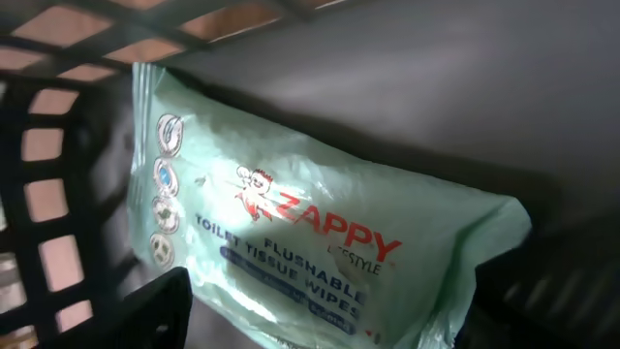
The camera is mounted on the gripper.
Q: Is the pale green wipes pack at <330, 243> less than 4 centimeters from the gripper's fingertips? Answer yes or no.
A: Yes
